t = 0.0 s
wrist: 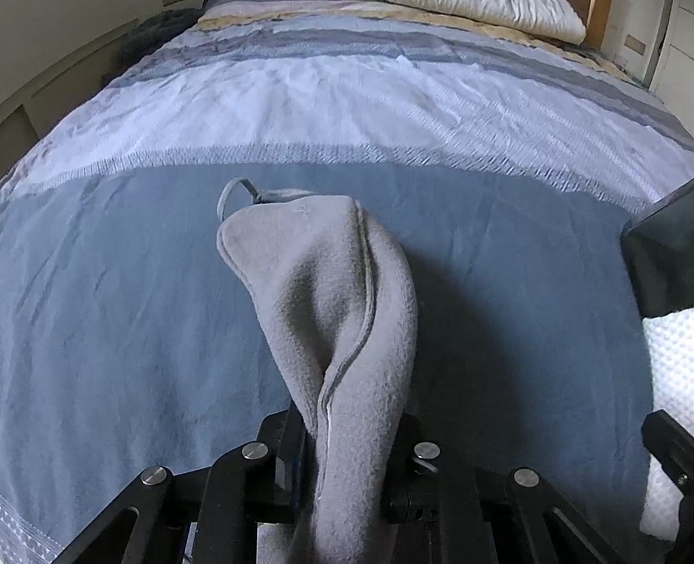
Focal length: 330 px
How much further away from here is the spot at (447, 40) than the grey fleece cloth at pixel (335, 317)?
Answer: That's about 45.4 cm.
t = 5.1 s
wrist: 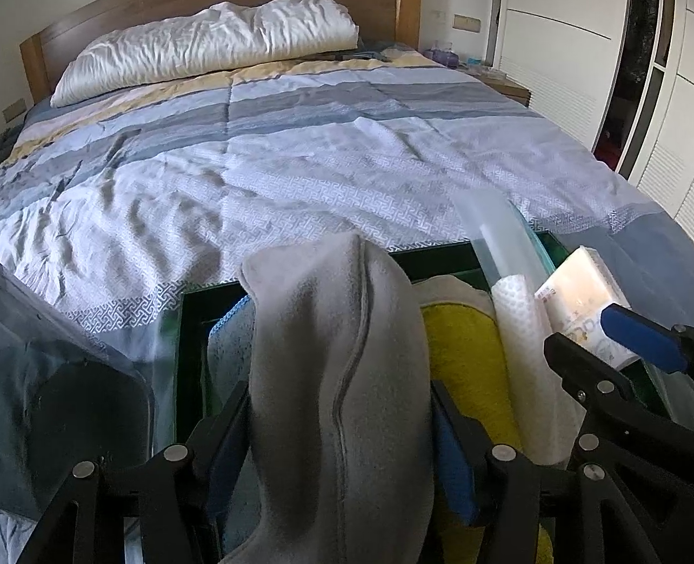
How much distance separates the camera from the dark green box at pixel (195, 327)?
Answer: About 20.6 cm from the camera.
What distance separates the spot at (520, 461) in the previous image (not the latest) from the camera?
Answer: The depth is 11.8 cm.
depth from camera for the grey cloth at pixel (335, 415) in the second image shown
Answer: That's 9.7 cm.
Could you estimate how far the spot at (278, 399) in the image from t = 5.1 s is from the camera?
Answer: It's about 10.1 cm away.
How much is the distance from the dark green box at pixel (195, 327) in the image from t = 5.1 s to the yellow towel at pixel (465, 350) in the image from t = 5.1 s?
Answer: Straight line: 16.8 cm.
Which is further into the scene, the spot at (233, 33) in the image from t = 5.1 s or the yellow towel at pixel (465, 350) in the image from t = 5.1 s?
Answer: I'd go with the spot at (233, 33) in the image from t = 5.1 s.
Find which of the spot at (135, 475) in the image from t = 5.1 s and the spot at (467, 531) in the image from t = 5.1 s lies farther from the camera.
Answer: The spot at (467, 531) in the image from t = 5.1 s is further away.
